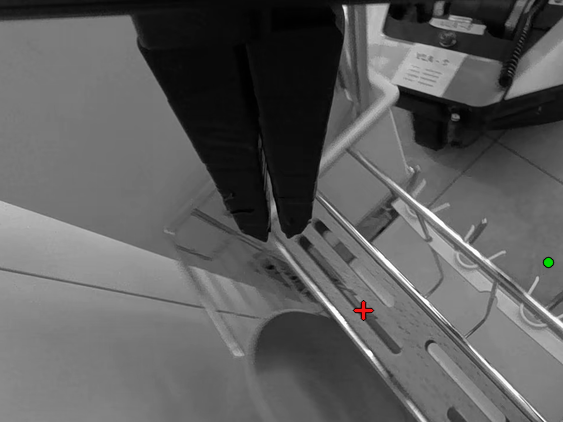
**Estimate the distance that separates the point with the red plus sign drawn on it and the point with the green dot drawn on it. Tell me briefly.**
57.9 cm or so.

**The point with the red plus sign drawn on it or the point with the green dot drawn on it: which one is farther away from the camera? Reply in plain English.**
Looks like the point with the green dot drawn on it.

